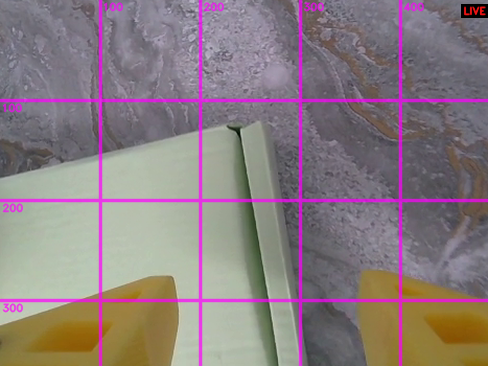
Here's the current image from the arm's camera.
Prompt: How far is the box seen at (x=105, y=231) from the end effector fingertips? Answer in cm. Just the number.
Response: 8.0

